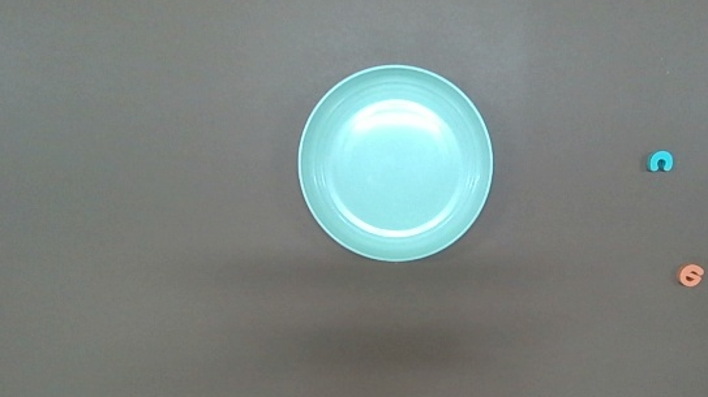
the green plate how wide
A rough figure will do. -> about 196 mm
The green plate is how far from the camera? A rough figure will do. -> about 530 mm
